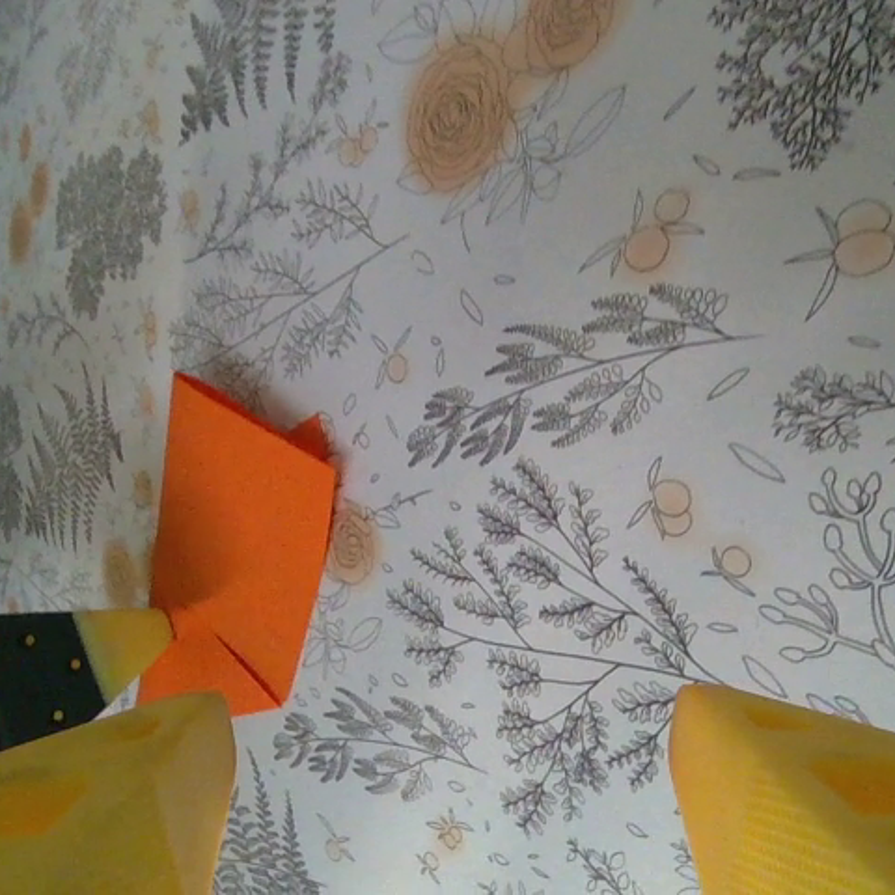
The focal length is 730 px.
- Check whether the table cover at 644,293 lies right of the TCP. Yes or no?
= yes
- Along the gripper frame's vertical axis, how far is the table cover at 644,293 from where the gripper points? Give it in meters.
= 0.031 up
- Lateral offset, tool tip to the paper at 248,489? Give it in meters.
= 0.074 left
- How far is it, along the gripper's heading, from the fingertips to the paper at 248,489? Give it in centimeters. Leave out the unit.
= 17.7
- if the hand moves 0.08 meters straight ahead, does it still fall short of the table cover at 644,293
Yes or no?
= yes
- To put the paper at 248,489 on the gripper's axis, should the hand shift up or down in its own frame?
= down
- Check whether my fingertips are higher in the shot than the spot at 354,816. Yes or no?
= yes
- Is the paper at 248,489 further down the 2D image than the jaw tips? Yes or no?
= no
